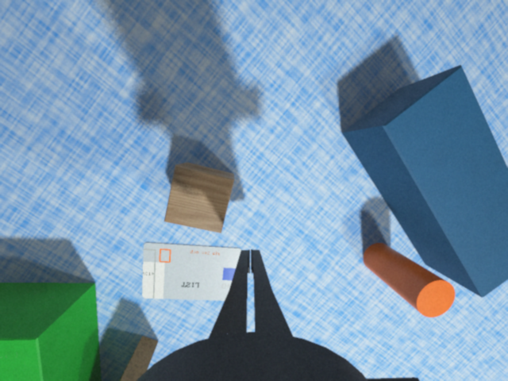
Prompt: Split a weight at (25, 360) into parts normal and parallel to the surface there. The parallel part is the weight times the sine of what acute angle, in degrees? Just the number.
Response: 0

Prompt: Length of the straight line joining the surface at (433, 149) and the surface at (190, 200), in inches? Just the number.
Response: 6.5

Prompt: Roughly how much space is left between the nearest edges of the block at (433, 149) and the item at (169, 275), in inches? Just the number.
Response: 5.3

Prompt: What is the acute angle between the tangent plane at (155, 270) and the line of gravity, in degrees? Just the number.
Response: 90

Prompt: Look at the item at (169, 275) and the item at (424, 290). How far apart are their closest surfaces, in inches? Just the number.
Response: 4.7

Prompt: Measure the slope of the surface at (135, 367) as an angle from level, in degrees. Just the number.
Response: 90

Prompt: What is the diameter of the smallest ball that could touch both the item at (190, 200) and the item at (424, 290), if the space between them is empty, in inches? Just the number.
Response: 5.6

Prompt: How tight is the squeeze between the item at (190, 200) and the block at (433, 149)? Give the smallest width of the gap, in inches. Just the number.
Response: 3.9

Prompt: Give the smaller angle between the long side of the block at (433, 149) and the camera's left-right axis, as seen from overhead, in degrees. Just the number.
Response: 52

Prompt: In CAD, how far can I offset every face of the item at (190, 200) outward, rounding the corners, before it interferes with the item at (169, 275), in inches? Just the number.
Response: 1.1

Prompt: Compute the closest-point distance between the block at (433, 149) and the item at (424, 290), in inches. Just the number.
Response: 0.8

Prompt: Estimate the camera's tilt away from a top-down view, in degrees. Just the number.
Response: 12

